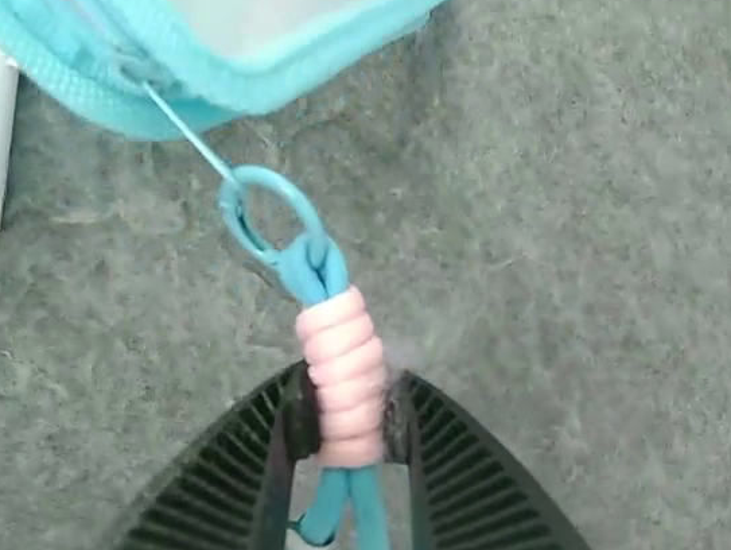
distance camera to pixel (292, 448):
12 centimetres.
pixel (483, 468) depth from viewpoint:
10 centimetres.
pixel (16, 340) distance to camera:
24 centimetres.
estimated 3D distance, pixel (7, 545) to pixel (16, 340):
8 centimetres.
